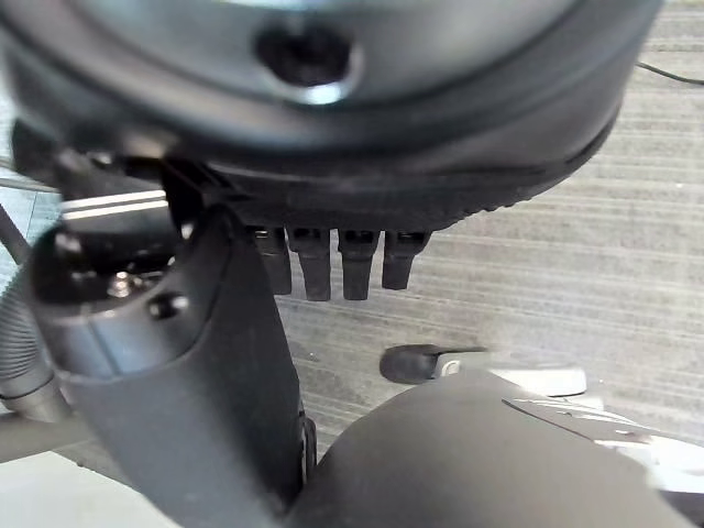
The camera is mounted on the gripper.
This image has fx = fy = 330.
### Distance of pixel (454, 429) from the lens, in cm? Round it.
9 centimetres

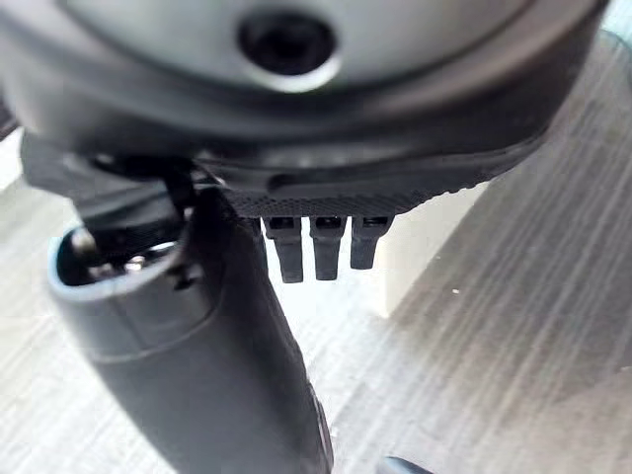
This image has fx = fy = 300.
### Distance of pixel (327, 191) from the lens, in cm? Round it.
7 centimetres

